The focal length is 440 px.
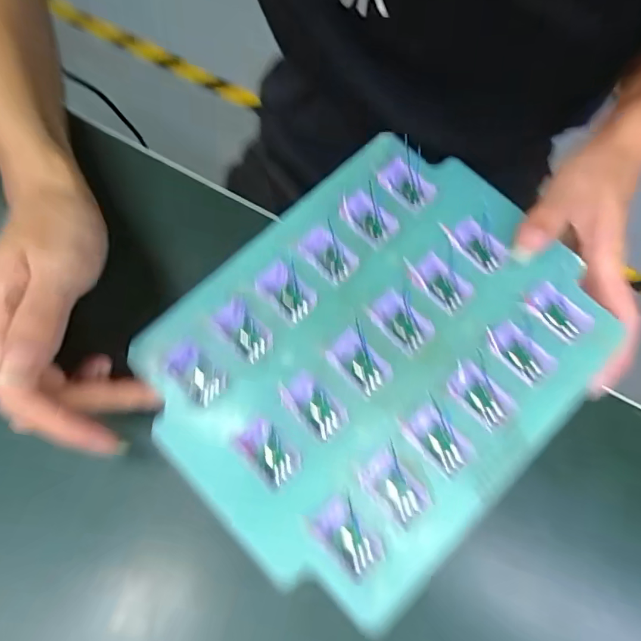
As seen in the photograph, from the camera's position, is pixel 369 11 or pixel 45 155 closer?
pixel 45 155

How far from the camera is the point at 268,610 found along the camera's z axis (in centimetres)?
51.0

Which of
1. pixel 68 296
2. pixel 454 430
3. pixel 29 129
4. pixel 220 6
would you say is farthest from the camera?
pixel 220 6

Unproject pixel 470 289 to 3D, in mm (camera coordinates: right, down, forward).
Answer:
(83, -16, 244)

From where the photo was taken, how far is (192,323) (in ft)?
0.782

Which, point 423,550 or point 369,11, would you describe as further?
point 369,11

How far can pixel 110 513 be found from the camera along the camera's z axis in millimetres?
416

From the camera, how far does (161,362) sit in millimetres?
230

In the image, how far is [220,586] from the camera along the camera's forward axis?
489 mm

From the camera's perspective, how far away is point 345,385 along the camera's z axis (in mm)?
224

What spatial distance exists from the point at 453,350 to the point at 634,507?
60.8 cm

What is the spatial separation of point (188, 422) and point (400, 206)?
16.6 centimetres

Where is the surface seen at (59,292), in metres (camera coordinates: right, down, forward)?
(-0.111, -0.011, 0.191)

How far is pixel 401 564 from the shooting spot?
0.200 m

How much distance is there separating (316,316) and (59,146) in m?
0.169

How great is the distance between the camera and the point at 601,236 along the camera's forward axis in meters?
0.261

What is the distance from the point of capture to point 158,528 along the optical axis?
45.6 centimetres

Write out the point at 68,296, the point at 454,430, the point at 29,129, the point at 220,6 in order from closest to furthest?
the point at 68,296
the point at 454,430
the point at 29,129
the point at 220,6

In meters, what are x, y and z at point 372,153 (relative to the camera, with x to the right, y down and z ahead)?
(0.031, -0.099, 0.269)

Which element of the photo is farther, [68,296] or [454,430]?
[454,430]

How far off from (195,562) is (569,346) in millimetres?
444

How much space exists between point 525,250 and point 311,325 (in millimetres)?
119

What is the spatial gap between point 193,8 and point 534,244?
0.911m
